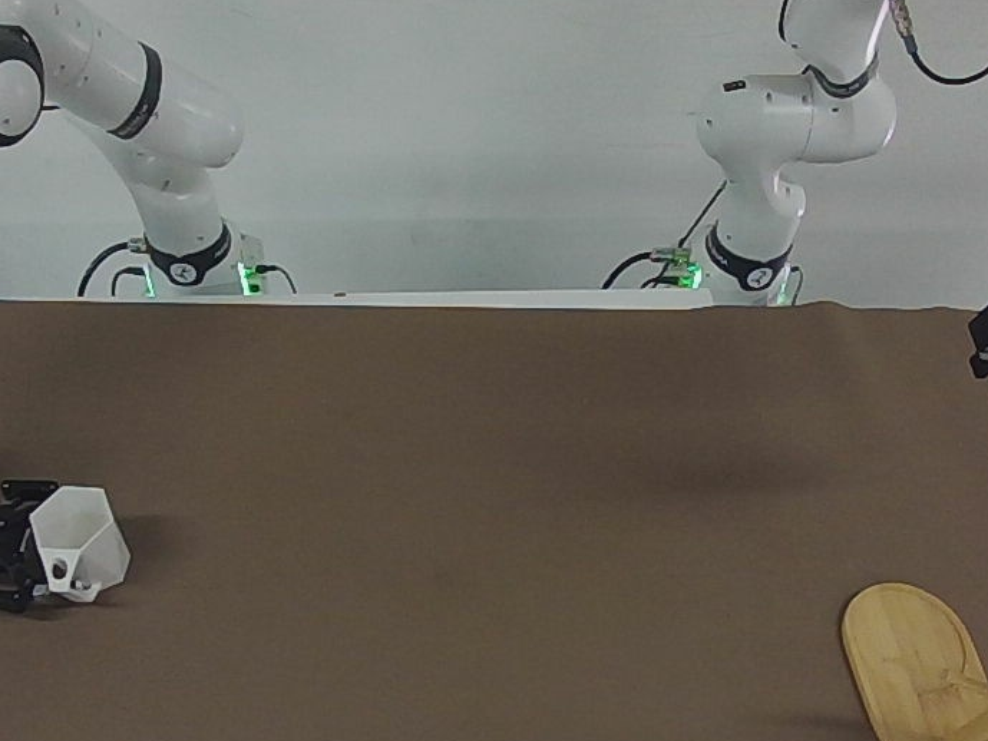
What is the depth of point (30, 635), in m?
0.94
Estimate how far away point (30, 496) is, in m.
0.98
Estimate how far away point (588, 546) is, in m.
1.02
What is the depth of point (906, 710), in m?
0.90
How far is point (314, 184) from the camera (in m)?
1.80
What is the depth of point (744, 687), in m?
0.93
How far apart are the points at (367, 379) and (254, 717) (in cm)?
47.0
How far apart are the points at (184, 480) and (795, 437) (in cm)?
76.0
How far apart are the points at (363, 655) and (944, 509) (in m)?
0.71
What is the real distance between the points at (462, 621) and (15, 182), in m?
1.41
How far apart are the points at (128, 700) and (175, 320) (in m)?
0.55
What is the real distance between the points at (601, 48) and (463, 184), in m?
0.38
